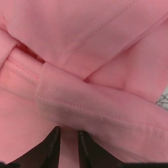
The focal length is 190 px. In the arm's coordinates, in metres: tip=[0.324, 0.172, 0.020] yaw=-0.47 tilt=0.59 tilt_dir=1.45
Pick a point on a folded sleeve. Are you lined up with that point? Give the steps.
Folded sleeve: pixel (109, 109)
Spot straight below the gripper: (68, 130)
Offset right in the picture ≈ 0.030 m
Offset up in the picture ≈ 0.024 m
Picture right, in the arm's axes = (cos(yaw), sin(yaw)) = (cos(-0.47), sin(-0.47)) = (0.892, -0.453)
Picture up, in the arm's axes = (-sin(yaw), cos(yaw)) = (0.453, 0.892)
Move = offset right × picture right + offset up × picture up = 0.030 × (0.892, -0.453) + 0.024 × (0.453, 0.892) = (0.038, 0.008) m
New position = tip + move = (0.324, 0.172) + (0.038, 0.008) = (0.362, 0.180) m
Length of the move = √(0.038² + 0.008²) = 0.039 m
Lined up (within 0.02 m)? 0.039 ≥ 0.02, so no
